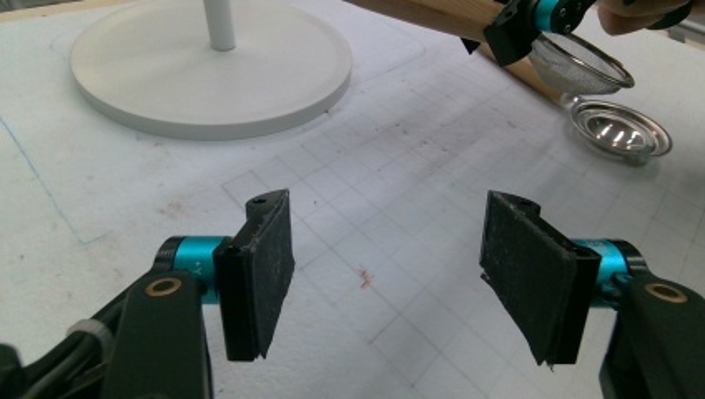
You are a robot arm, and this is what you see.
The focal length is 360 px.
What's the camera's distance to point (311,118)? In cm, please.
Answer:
25.5 cm
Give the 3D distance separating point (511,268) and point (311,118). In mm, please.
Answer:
195 mm
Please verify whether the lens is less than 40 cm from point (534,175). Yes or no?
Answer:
yes
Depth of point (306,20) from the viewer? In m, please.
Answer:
0.337 m
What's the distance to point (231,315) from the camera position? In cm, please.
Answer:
7.5 cm
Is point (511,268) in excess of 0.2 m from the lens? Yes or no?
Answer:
no
